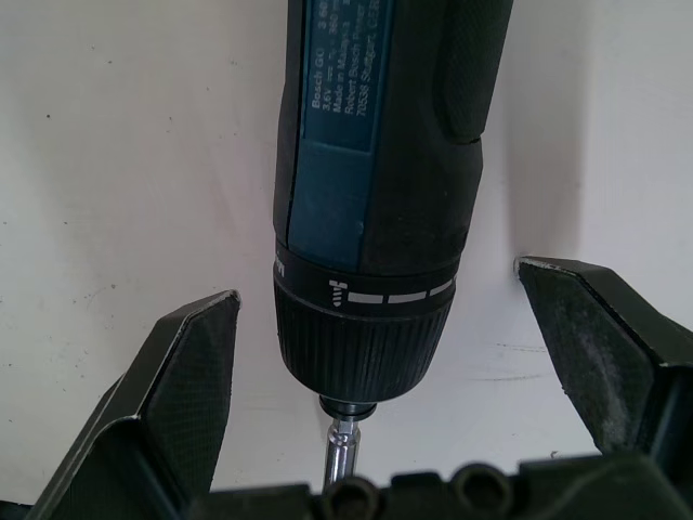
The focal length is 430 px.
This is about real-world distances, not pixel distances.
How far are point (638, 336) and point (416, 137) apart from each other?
0.046 meters

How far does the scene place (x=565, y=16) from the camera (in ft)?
0.272

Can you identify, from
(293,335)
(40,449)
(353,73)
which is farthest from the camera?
(40,449)

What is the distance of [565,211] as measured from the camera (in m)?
0.099

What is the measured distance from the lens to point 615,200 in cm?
9.6

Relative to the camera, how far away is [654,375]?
0.199 ft

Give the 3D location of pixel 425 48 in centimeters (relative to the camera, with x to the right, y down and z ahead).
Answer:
(1.2, -3.3, 6.5)

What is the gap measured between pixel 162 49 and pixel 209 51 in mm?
12

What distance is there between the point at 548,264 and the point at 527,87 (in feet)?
0.125

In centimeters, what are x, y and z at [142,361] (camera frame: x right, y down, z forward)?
(-3.5, 1.7, 7.0)

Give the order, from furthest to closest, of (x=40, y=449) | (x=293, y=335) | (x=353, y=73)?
(x=40, y=449)
(x=293, y=335)
(x=353, y=73)

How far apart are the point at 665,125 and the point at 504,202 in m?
0.036

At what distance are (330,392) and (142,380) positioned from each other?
0.042 m

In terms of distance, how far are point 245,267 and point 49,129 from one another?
0.062 m

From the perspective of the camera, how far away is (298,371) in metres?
0.098

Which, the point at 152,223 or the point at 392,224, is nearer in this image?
the point at 392,224

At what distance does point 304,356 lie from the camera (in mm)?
94

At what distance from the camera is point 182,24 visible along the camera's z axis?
93mm

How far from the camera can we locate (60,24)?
97 millimetres

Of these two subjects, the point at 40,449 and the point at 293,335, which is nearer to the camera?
the point at 293,335

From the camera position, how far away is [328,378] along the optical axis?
93 mm

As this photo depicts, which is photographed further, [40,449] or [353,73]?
[40,449]

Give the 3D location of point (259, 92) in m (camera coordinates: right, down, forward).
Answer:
(-0.020, -0.038, 0.096)
